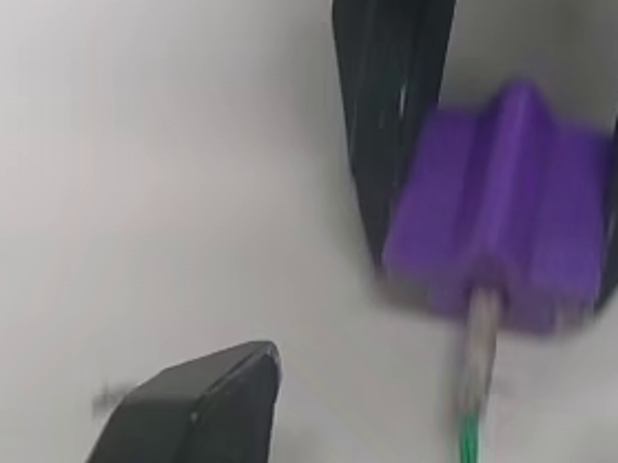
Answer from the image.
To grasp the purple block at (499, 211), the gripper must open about 0.028 meters.
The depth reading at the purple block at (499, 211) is 0.120 meters.
